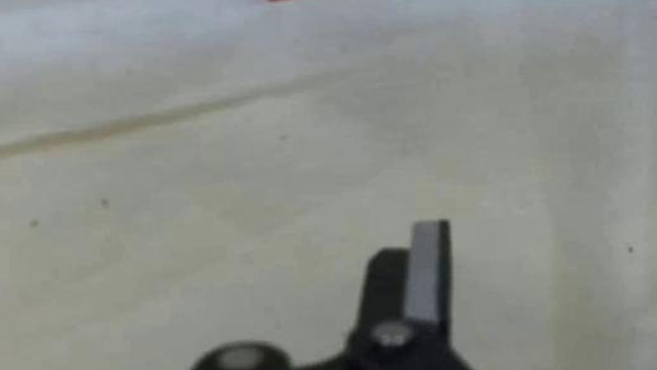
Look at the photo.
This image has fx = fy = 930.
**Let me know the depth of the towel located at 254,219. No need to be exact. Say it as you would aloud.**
Two hundred six millimetres

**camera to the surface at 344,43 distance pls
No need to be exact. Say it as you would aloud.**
One hundred ninety-seven millimetres

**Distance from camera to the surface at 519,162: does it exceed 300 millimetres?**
Nope

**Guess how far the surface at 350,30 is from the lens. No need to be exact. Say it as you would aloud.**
One hundred ninety-six millimetres

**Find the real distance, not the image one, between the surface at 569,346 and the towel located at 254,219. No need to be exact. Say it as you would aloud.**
Seventy-six millimetres

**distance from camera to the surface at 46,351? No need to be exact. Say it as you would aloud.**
Two hundred fifteen millimetres

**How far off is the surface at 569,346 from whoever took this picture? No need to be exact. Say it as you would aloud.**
Two hundred seven millimetres

